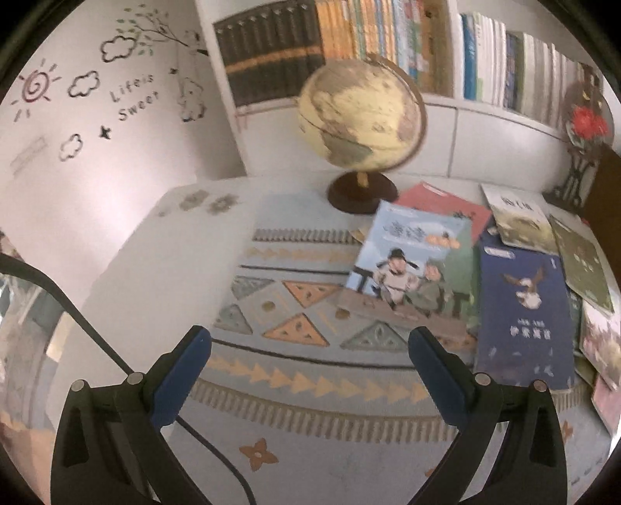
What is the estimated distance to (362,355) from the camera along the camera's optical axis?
0.814 feet

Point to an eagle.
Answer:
(531, 300)

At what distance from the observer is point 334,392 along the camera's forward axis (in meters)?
0.225

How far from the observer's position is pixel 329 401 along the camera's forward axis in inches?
8.64

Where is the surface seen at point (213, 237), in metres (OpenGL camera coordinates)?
(-0.183, 0.042, -0.436)

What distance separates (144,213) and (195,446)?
1.581 metres

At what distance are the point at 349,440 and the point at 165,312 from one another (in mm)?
324

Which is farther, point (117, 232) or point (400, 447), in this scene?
point (117, 232)

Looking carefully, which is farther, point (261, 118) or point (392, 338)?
point (261, 118)

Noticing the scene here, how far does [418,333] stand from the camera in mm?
98

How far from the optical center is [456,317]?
0.248m

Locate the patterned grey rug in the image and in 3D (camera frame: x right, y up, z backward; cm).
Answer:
(295, 373), at (-1.4, -12.9, -24.6)

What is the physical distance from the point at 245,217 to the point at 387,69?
14.49 inches

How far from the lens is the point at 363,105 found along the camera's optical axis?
244 mm

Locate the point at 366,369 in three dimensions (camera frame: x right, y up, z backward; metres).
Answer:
(0.064, -0.122, -0.236)

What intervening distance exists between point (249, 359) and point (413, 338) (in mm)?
220

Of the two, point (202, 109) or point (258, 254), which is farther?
point (202, 109)

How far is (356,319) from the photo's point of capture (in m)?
0.279

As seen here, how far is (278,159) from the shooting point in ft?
1.732
